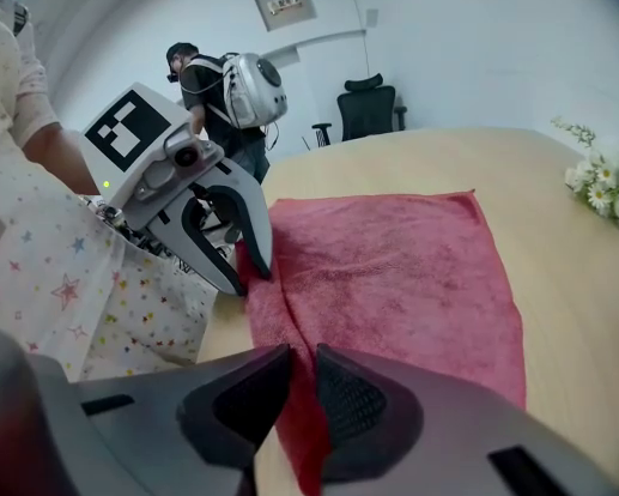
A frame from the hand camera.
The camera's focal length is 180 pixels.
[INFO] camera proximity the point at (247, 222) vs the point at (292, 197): point at (247, 222)
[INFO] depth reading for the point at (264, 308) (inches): 5.5
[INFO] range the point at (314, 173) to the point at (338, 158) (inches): 2.9
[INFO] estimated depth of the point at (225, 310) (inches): 6.1
